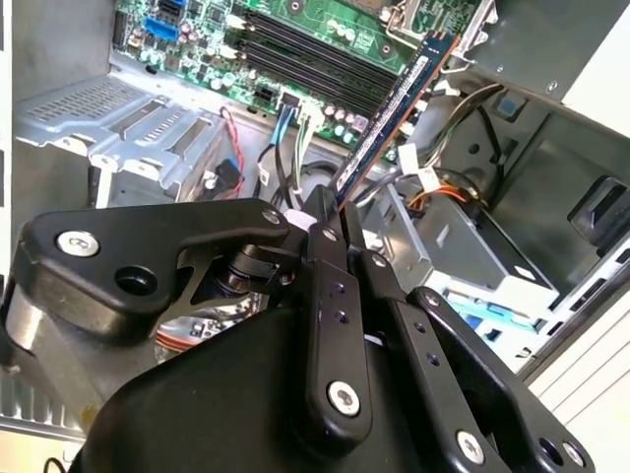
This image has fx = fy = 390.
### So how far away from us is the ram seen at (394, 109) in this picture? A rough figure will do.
I'd estimate 141 millimeters.

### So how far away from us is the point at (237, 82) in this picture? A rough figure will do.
I'd estimate 309 millimeters.

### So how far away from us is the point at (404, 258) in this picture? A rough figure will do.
I'd estimate 269 millimeters.

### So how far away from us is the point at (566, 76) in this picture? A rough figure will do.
I'd estimate 188 millimeters.

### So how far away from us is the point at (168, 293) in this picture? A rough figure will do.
I'd estimate 70 millimeters.

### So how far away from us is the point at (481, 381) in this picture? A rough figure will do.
I'd estimate 96 millimeters.

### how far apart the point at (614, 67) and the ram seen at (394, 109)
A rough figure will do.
roughly 119 millimeters

